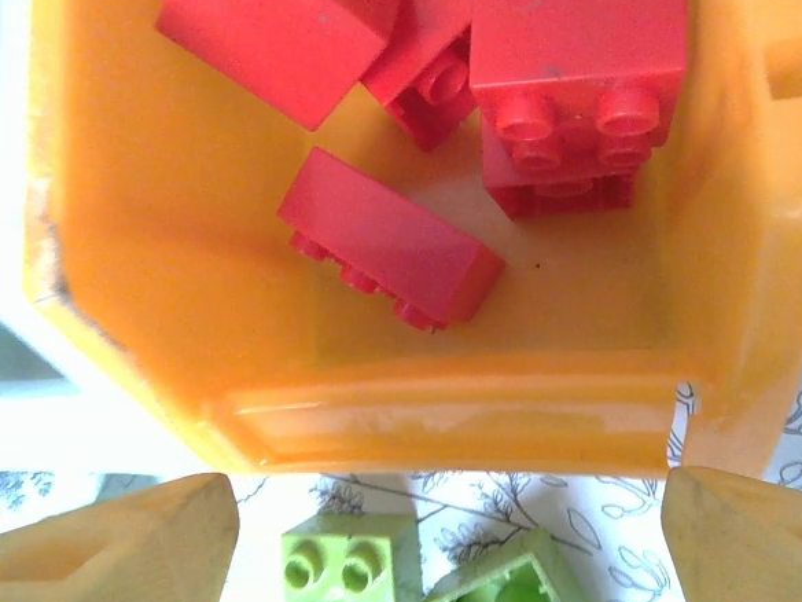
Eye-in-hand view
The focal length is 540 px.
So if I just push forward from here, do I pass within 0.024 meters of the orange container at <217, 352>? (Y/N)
N
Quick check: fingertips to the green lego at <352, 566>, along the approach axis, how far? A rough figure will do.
about 2 centimeters
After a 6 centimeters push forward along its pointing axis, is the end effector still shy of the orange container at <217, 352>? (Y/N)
N
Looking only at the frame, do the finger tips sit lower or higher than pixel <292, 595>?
higher
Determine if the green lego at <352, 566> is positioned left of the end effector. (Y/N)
Y
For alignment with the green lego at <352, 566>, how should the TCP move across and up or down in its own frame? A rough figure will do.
2 centimeters to the left, 5 centimeters down
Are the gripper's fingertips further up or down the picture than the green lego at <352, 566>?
up
